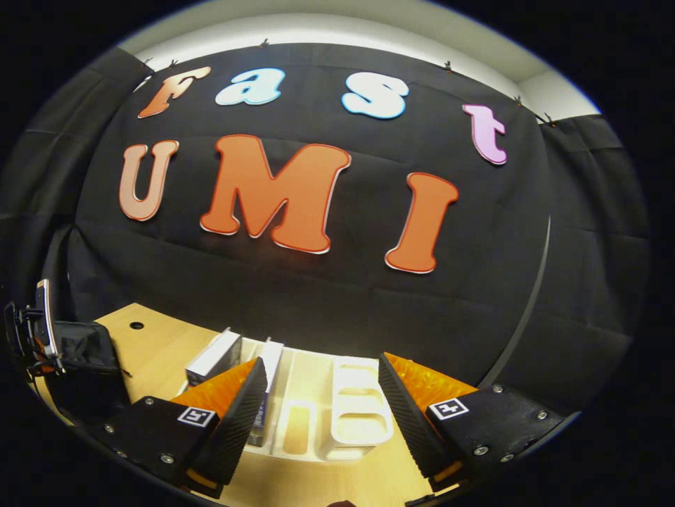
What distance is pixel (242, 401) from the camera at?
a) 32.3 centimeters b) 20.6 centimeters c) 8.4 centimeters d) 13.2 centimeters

c) 8.4 centimeters

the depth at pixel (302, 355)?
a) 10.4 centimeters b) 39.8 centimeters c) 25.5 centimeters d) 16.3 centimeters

b) 39.8 centimeters

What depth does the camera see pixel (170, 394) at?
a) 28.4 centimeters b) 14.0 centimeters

a) 28.4 centimeters

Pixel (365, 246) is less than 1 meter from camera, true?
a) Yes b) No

a) Yes

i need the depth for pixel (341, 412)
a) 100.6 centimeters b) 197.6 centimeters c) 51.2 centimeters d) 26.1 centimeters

d) 26.1 centimeters

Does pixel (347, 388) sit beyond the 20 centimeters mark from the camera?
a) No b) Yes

b) Yes

